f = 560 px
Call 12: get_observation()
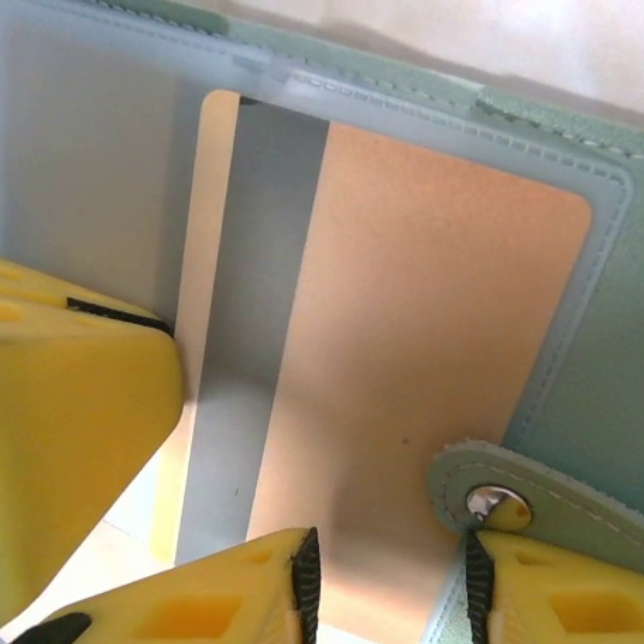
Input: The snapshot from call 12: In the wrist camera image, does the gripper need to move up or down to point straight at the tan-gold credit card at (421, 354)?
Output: up
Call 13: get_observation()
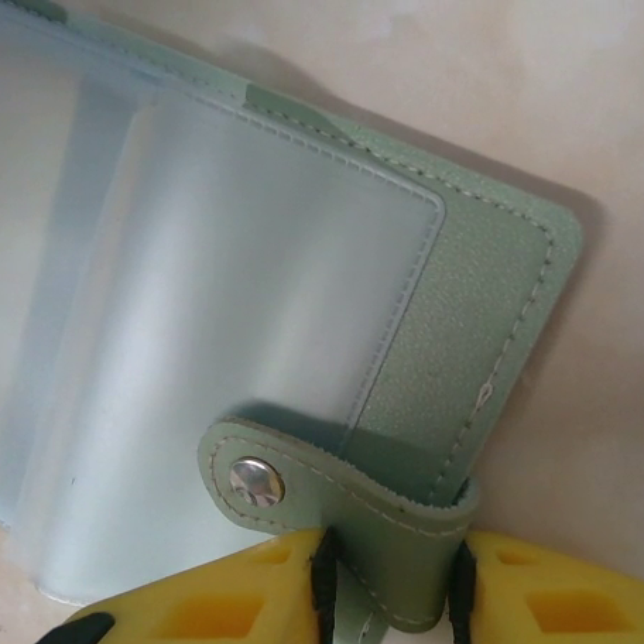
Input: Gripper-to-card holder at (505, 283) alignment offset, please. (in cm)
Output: right by 1.6 centimetres, up by 4.5 centimetres
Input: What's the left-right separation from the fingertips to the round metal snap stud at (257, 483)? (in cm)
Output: left by 2.2 centimetres
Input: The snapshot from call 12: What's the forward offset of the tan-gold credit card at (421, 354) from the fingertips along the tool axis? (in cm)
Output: 0.6 centimetres
